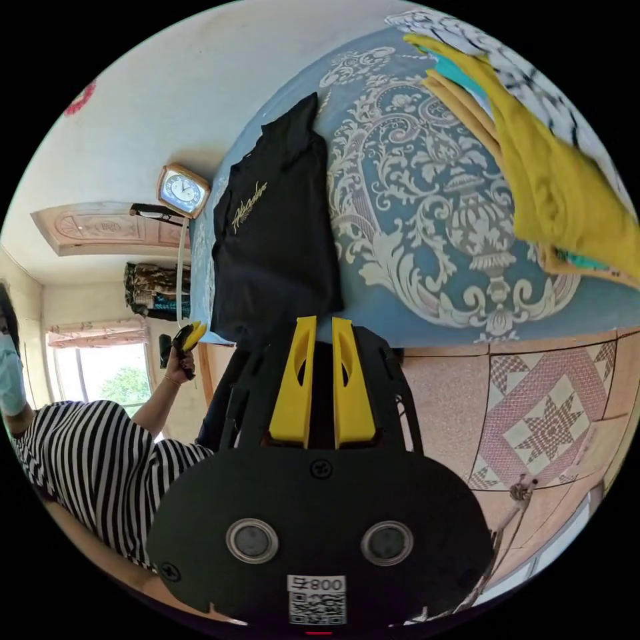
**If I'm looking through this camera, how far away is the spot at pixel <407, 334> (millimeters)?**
Around 206mm.

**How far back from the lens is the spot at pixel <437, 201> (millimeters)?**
Around 152mm.

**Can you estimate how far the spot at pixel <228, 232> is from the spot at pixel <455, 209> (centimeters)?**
Around 66.8cm.

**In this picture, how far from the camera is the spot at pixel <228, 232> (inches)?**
Around 22.3in.

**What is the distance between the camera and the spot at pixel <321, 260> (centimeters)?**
Around 26.4cm.

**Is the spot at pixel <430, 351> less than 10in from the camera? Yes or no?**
No.

